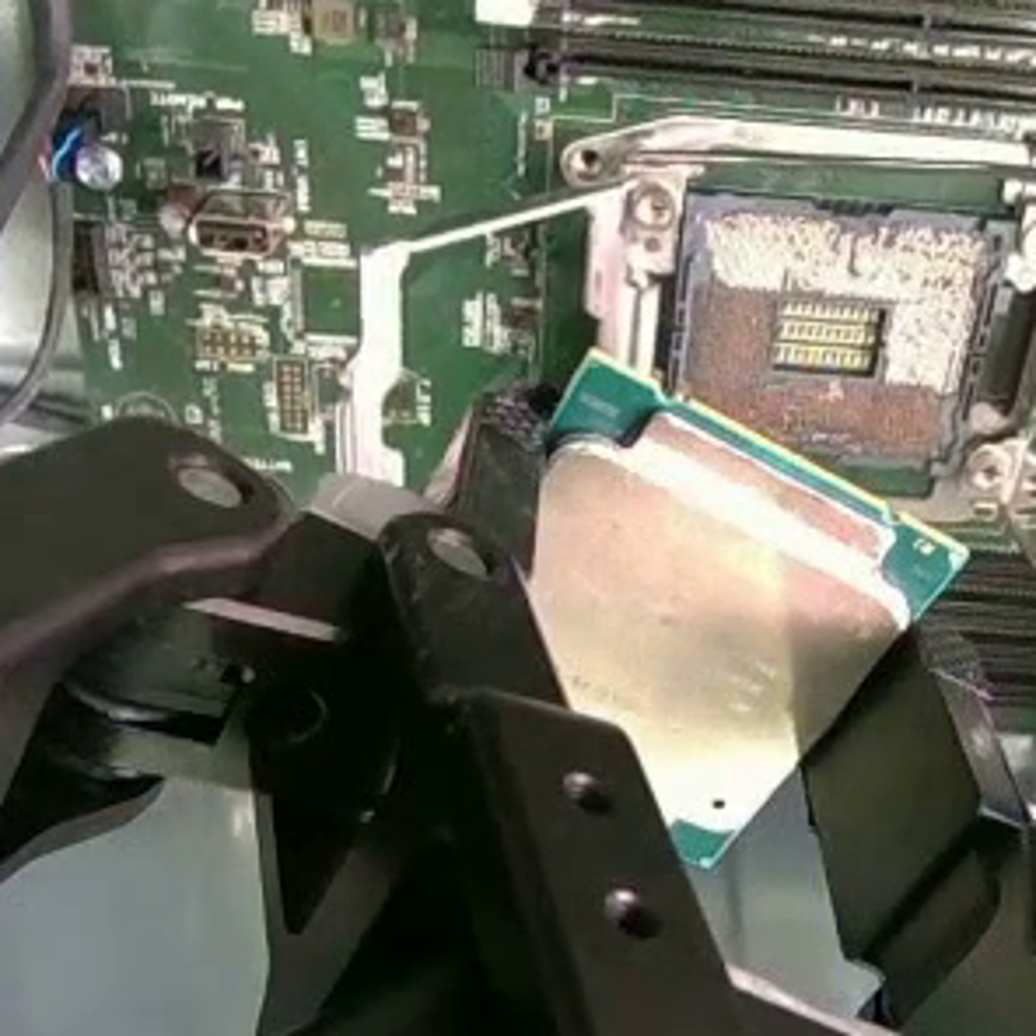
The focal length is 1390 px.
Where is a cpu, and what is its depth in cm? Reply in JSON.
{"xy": [736, 586], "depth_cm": 14.6}
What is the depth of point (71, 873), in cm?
25.9
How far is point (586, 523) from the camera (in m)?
0.144
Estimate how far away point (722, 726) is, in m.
0.157
